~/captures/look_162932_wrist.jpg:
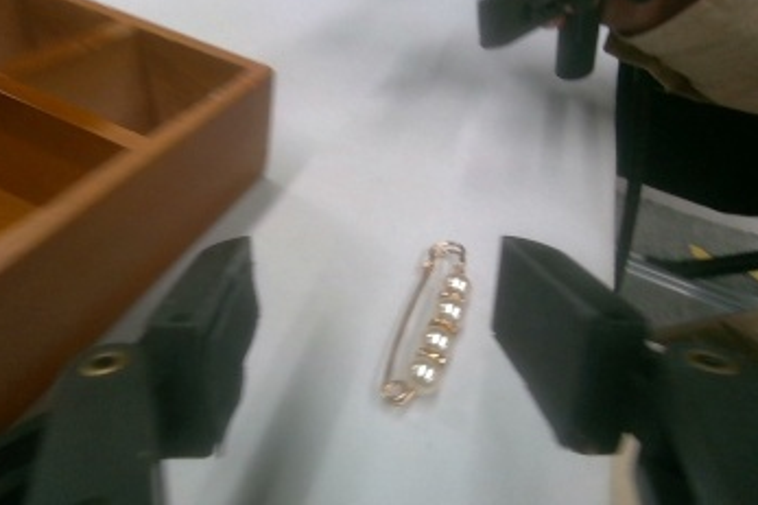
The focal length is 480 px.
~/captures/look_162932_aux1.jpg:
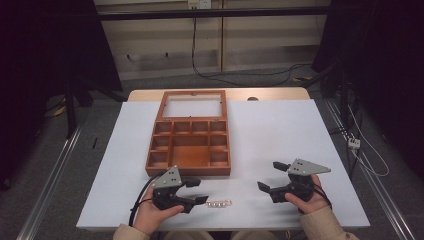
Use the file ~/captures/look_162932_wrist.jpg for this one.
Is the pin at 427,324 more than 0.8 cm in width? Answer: Yes.
